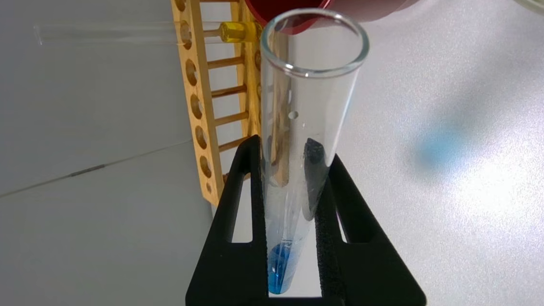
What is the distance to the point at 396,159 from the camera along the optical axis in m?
0.23

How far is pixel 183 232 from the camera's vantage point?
565mm

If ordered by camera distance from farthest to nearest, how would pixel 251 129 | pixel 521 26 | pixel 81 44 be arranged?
1. pixel 81 44
2. pixel 251 129
3. pixel 521 26

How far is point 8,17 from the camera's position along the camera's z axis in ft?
1.10

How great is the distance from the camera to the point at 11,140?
0.37 meters

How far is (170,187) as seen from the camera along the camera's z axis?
522 mm

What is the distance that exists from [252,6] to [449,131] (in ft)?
0.46

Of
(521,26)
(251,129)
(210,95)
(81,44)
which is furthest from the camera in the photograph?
(81,44)

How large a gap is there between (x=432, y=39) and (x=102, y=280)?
0.55 m

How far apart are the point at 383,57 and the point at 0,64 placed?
409 mm

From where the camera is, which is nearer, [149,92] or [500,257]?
[500,257]

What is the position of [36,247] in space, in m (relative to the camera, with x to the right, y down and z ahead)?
(-0.331, 0.133, 0.416)

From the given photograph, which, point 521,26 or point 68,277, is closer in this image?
point 521,26

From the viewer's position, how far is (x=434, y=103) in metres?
0.20

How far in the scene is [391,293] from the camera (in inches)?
2.67

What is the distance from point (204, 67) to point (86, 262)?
1.313 feet

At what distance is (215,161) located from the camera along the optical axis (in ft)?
0.94

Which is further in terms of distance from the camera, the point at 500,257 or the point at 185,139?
the point at 185,139

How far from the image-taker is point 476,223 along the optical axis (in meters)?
0.20

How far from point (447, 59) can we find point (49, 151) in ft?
1.49

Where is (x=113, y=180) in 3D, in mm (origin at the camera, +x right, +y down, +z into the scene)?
(-241, 42, 459)

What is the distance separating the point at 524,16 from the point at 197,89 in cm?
21.3

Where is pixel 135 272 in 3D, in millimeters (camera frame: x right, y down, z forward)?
(-238, 209, 526)
